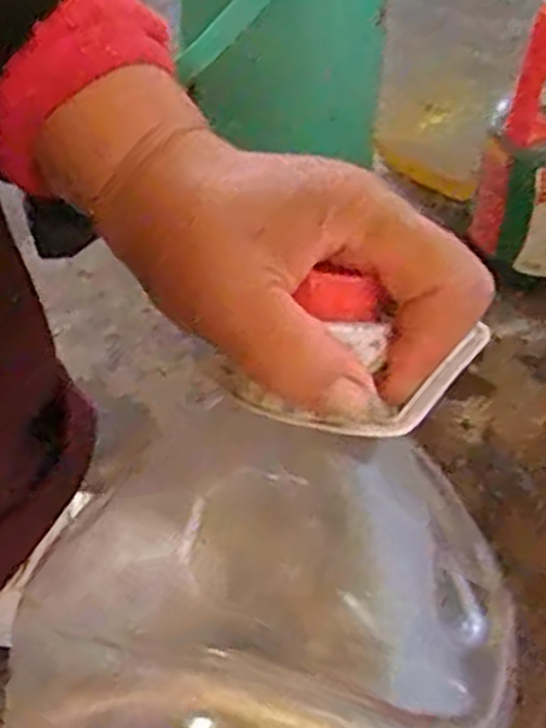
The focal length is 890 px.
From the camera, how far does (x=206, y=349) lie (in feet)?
0.905

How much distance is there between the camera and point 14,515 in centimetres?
39.0

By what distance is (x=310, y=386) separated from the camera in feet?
0.845

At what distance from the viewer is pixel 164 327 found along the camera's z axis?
67.3 cm

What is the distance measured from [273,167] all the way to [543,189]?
0.420 metres

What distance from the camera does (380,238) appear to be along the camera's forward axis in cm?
26.7

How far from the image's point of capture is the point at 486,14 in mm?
646

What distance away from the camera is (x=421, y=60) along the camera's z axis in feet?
2.298

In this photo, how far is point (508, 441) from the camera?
635 mm

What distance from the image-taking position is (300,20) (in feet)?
1.997

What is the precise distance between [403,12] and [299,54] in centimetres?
11.3

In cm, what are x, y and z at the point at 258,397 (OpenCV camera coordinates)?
(-0.5, 1.0, 26.7)

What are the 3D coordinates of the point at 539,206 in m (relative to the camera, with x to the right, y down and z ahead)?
(0.193, -0.115, 0.661)

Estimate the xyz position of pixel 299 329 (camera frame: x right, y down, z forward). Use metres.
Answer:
(0.007, -0.010, 0.254)
